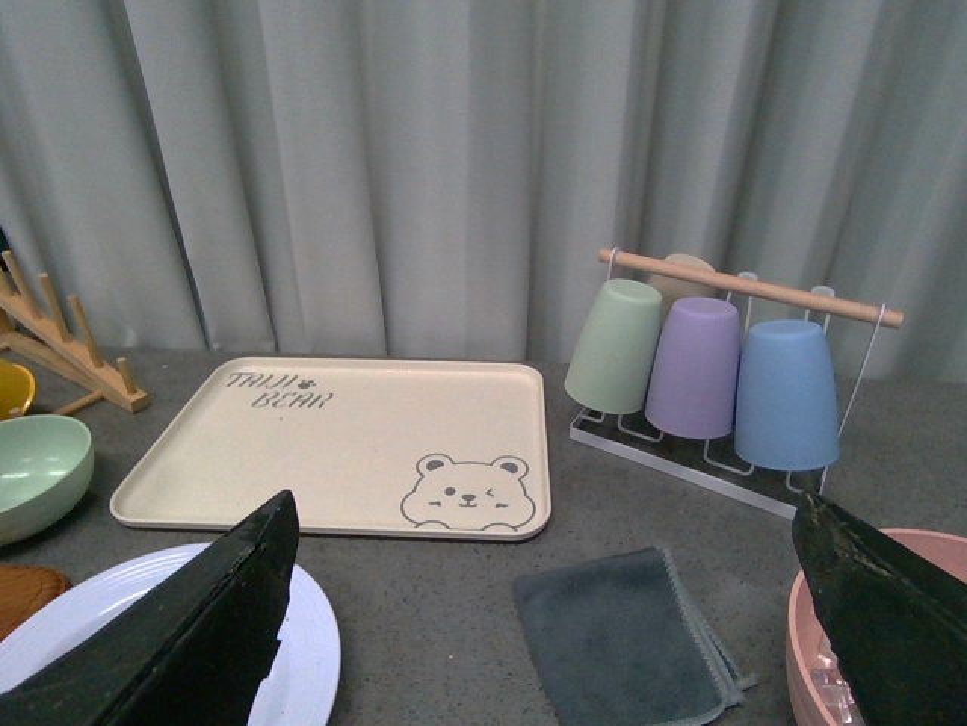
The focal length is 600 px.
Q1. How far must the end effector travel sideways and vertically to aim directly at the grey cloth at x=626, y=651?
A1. Right by 84 millimeters, then down by 284 millimeters

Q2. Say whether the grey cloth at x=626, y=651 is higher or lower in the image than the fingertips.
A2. Lower

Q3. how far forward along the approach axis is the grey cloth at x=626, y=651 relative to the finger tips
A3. Approximately 171 millimeters

